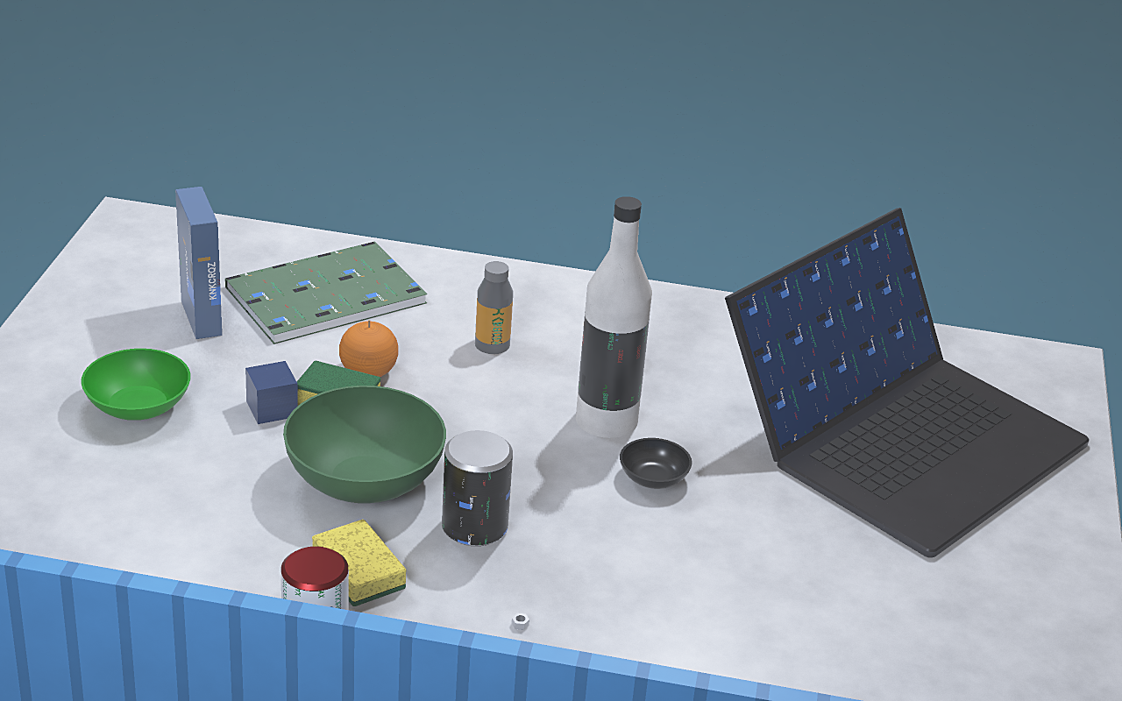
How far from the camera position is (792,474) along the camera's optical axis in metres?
2.225

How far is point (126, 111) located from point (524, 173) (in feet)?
3.042

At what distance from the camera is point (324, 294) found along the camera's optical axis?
246.3cm

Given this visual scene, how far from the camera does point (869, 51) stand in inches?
191.21

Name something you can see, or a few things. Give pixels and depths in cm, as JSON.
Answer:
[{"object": "bowl", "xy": [136, 383], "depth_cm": 228.6}, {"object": "bottle", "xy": [493, 309], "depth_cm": 236.4}]

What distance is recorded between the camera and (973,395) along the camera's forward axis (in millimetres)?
2375

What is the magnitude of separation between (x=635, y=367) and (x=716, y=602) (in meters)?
0.324

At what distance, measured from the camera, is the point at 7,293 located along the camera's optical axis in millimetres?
3652

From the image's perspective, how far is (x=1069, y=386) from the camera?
7.964ft

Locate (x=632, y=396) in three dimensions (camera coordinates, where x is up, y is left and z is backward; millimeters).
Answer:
(-55, -85, -2247)

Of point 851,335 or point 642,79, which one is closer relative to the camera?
point 851,335

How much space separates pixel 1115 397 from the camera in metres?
3.609

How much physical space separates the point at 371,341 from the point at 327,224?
1690 millimetres

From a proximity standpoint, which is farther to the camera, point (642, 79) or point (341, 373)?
point (642, 79)

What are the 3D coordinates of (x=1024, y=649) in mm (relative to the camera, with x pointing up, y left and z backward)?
(-317, -490, -2004)

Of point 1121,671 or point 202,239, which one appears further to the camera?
point 202,239

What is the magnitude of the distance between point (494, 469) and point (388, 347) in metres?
0.337

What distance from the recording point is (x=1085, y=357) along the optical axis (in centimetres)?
248.7
